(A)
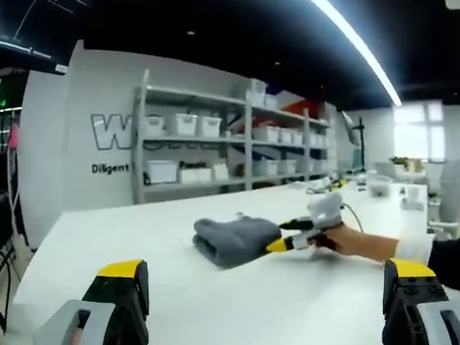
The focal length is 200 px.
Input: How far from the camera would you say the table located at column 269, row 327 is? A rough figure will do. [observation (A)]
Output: About 0.2 m from the camera.
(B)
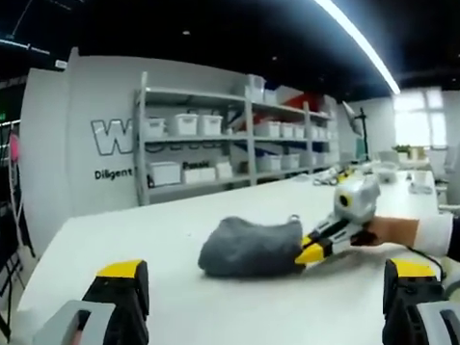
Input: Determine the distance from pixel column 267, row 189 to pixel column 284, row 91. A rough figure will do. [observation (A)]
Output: Straight line: 3.3 m.
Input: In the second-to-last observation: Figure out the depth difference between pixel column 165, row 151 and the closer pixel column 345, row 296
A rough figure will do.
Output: Approximately 2.5 m.
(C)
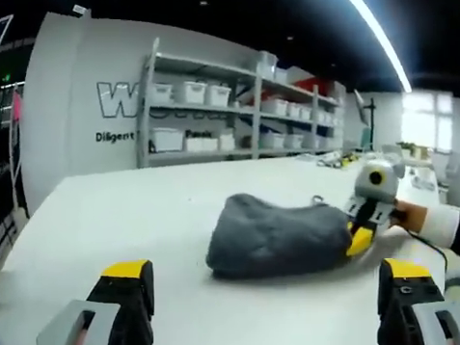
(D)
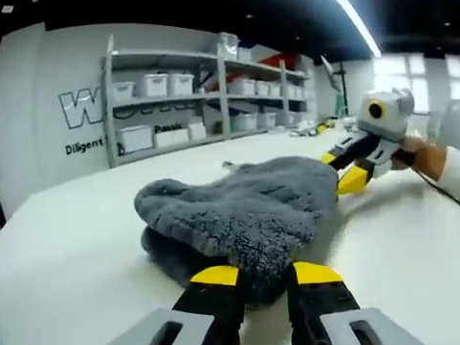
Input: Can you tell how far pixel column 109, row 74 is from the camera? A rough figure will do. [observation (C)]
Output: Maybe 2.1 m.
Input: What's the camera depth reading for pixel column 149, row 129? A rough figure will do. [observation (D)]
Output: Around 2.3 m.
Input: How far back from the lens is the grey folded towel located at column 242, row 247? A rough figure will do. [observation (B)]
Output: The depth is 0.3 m.
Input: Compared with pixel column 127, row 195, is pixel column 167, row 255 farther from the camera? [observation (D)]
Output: No.
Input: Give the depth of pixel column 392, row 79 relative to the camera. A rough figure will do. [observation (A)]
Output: 3.3 m from the camera.
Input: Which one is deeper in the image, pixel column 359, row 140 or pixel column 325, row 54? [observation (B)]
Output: Pixel column 325, row 54.
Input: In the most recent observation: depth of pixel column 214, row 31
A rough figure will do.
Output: It's about 3.0 m away.
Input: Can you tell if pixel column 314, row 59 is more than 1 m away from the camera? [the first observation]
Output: Yes.
